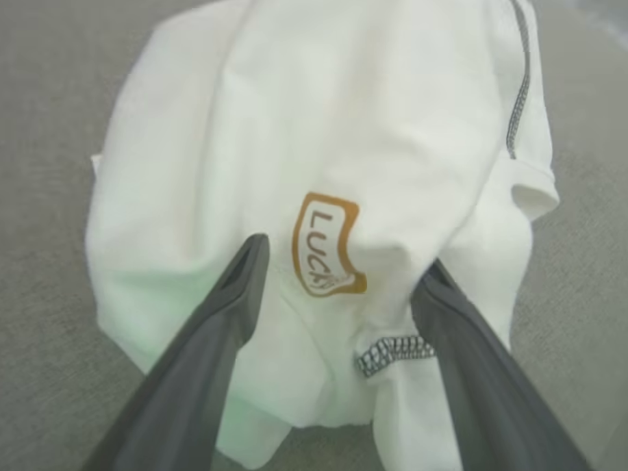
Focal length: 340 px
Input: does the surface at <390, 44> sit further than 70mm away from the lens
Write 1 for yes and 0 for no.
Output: 1
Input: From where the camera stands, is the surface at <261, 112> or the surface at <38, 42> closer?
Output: surface at <261, 112>
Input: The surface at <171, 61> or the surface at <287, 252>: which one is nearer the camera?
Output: surface at <287, 252>
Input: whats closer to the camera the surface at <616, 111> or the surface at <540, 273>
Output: surface at <540, 273>
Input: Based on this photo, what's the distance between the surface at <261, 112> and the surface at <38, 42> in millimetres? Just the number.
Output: 188
